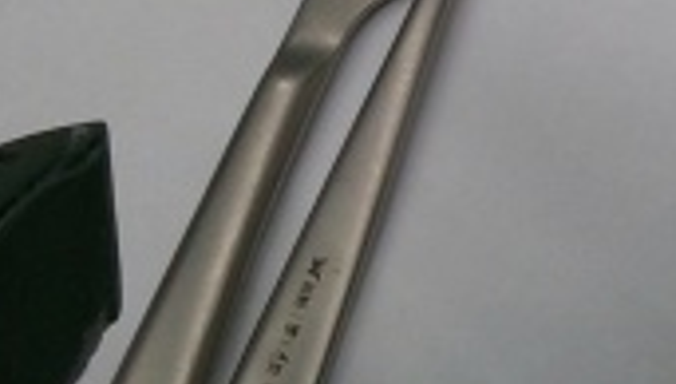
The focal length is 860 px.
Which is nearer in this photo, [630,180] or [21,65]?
[630,180]

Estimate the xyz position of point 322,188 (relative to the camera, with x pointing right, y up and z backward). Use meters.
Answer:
(-0.002, 0.001, -0.149)

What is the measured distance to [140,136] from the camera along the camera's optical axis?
0.164 meters

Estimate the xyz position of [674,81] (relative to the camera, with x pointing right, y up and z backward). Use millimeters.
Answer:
(59, 19, -144)

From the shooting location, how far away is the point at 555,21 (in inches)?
6.17

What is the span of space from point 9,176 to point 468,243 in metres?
0.081

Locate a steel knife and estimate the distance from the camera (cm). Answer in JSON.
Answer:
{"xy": [334, 9], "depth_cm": 16.8}

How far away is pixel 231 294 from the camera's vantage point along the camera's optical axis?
0.140 metres

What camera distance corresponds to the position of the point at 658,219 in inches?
5.21

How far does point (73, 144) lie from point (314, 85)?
0.277ft

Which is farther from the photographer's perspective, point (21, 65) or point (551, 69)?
point (21, 65)

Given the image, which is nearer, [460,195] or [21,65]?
[460,195]

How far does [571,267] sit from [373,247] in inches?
1.25

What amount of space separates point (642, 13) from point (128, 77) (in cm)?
10.0

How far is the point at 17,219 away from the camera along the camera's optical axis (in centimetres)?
6.8

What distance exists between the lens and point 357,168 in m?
0.146

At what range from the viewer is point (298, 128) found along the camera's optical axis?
6.08 inches

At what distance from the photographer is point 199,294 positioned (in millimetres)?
140
